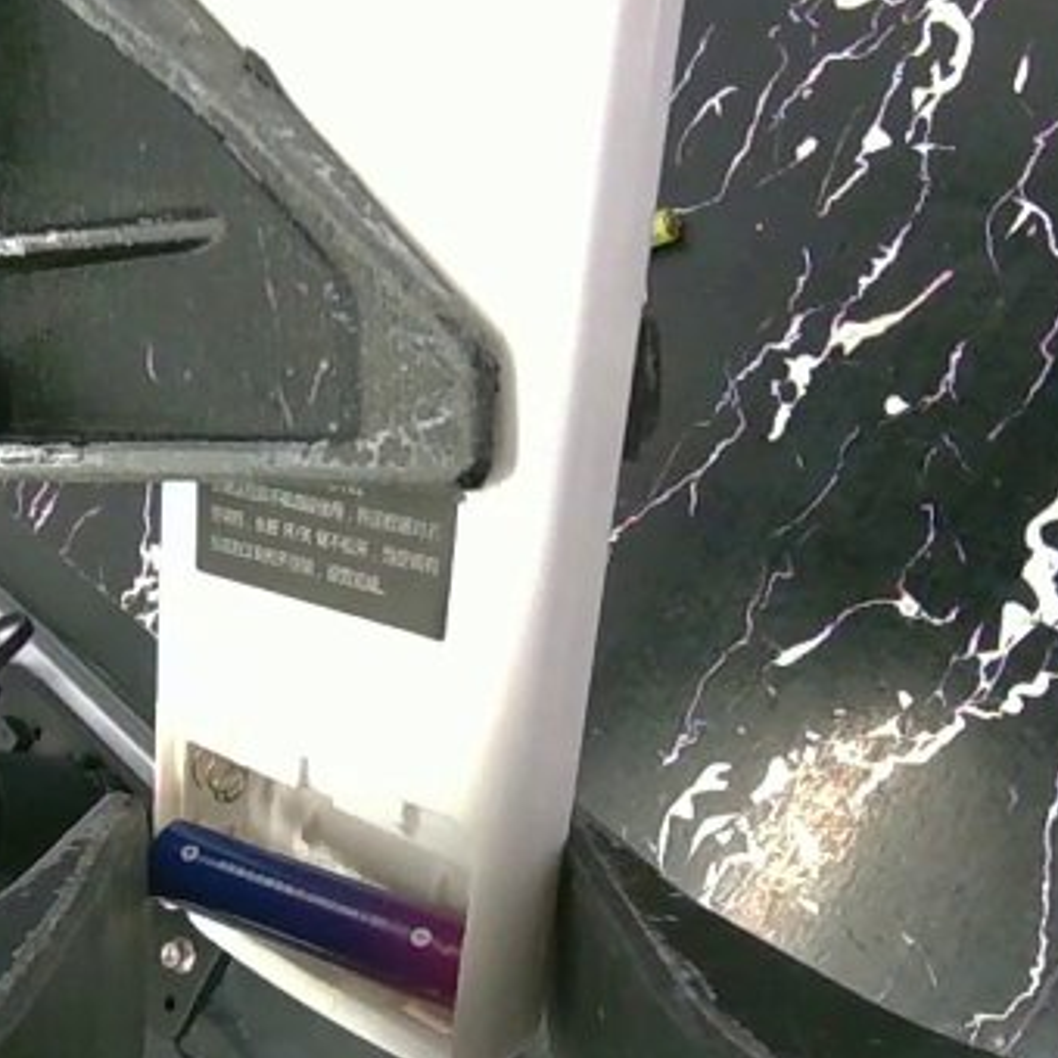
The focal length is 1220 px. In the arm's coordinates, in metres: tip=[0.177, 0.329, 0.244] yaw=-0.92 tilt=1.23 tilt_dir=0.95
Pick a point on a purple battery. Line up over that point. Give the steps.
Purple battery: pixel (312, 910)
Spot straight below the gripper: (355, 837)
Offset right in the picture: about 0.005 m, after correcting for the viewing angle (in raw pixels, the point is left of the landing spot)
Offset up in the picture: about -0.010 m
Picture right, in the arm's axes = (cos(yaw), sin(yaw)) = (cos(-0.92), sin(-0.92)) = (0.606, -0.796)
Picture up, in the arm's axes = (-sin(yaw), cos(yaw)) = (0.796, 0.606)
Move = offset right * picture right + offset up * picture up = 0.005 * (0.606, -0.796) + (-0.010) * (0.796, 0.606) = (-0.005, -0.010) m
Target = tip + move = (0.177, 0.329) + (-0.005, -0.010) = (0.172, 0.319) m
Length of the move = sqrt((-0.005)^2 + (-0.010)^2) = 0.011 m
Lined up already (within 0.02 m)? 0.011 < 0.02, so yes
